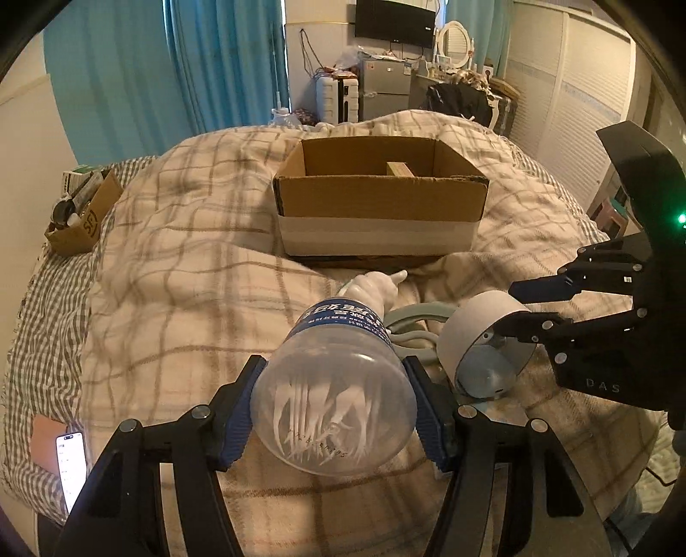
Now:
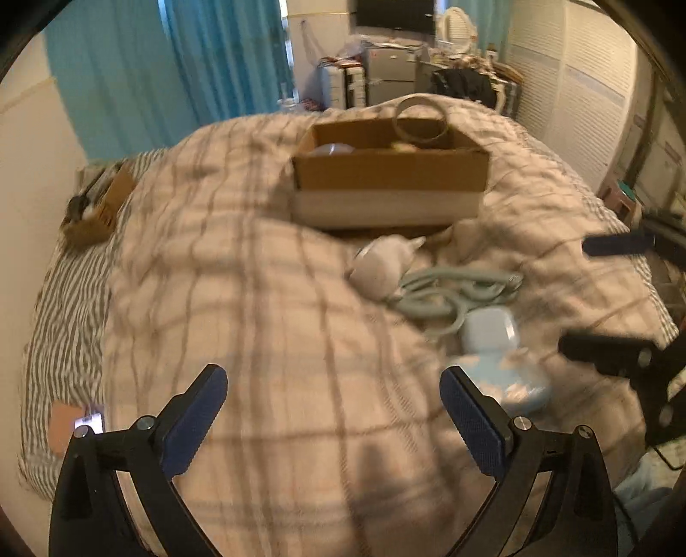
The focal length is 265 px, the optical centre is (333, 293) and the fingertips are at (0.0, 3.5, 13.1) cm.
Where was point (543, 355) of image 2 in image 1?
[532, 403]
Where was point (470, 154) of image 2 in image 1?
[469, 181]
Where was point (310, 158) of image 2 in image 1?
[295, 178]
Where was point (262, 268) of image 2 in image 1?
[238, 304]
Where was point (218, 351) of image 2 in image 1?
[191, 398]
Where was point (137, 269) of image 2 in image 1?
[115, 291]
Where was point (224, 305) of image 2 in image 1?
[197, 347]
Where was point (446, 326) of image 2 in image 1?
[431, 371]
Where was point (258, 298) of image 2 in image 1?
[233, 340]
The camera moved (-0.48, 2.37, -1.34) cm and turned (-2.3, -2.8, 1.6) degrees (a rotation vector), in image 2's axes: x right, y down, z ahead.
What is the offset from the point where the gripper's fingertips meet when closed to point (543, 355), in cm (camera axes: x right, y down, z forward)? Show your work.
Match in image 1: (532, 403)
Lens distortion: too large to triangulate
Depth by eye ≈ 15.3 cm
Right of the camera ≈ 16.4 cm
Down from the camera ≈ 4.8 cm
Offset = (right, down, depth) − fingertips = (16.4, 4.8, 15.3) − (0.0, 3.5, 13.1) = (16.4, 1.3, 2.2) cm
Would the fingertips close on that exact spot? no
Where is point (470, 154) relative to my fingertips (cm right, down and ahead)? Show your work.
Match in image 1: (469, 181)
Lens distortion: too large to triangulate
Depth by eye ≈ 21.7 cm
Right of the camera ≈ 14.2 cm
Down from the camera ≈ -14.3 cm
Offset = (right, down, depth) − fingertips = (14.2, -14.3, 21.7) − (0.0, 3.5, 13.1) = (14.2, -17.8, 8.6) cm
Would the fingertips close on that exact spot? no
